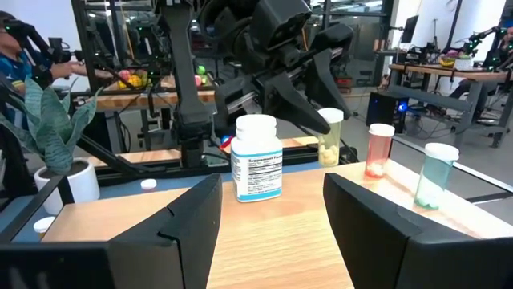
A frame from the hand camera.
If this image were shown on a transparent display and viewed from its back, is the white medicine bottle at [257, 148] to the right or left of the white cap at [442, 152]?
Right.
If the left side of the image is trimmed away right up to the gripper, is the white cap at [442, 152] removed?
No.
